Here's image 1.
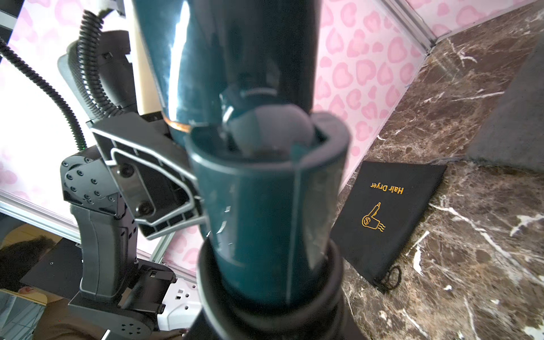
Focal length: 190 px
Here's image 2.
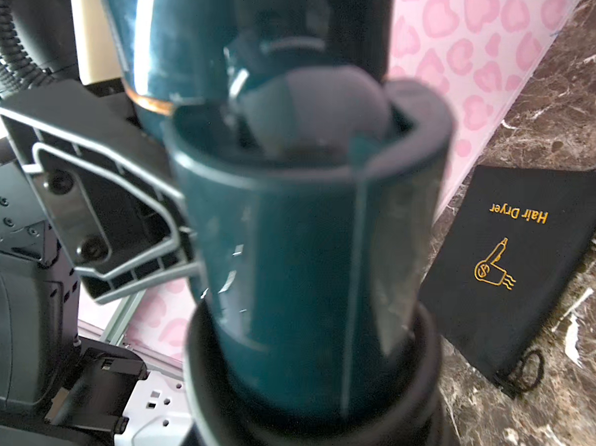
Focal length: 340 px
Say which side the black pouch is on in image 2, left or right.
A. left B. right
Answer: B
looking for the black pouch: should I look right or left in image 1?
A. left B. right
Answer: B
